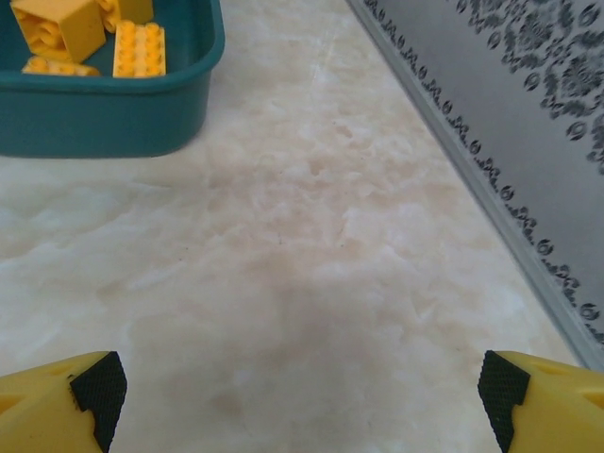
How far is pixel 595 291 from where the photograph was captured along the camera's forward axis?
0.284 metres

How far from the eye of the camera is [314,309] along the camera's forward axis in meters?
0.201

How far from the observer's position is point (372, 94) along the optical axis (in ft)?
1.055

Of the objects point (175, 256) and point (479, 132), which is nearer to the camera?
point (175, 256)

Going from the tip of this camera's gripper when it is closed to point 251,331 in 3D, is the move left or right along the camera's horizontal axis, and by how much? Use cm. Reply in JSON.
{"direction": "left", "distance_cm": 2.6}

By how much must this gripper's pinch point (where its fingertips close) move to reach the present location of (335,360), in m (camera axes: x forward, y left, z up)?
(0.095, -0.016, -0.031)

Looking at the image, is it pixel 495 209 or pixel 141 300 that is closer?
pixel 141 300

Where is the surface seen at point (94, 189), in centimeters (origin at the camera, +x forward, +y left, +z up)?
(21.0, 11.8, 2.4)

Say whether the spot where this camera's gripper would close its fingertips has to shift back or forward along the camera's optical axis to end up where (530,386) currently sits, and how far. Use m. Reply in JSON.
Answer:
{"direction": "back", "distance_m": 0.019}

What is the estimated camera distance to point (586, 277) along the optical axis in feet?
0.951

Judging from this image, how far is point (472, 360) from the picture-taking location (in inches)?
8.10

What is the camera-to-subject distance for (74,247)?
0.189 m

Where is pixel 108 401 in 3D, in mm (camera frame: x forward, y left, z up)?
(85, 45, -40)

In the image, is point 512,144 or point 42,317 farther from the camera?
point 512,144

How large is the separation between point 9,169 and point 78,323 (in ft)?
0.337

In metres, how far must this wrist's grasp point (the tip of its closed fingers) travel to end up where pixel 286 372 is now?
0.093

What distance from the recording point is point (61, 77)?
0.161m

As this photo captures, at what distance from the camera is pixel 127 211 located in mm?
207

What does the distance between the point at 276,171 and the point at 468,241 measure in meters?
0.140

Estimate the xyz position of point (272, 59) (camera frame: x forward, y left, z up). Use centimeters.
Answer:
(31.6, 2.6, 14.6)

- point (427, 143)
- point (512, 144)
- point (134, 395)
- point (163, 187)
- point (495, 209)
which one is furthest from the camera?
point (495, 209)

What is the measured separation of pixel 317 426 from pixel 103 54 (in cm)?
28.1

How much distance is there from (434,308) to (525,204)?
0.588 feet

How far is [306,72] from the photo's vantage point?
317mm

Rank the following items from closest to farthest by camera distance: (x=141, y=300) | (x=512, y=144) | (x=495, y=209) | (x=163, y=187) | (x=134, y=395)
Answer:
(x=134, y=395) < (x=141, y=300) < (x=163, y=187) < (x=512, y=144) < (x=495, y=209)

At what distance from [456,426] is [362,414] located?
0.162ft

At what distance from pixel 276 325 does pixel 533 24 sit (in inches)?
12.63
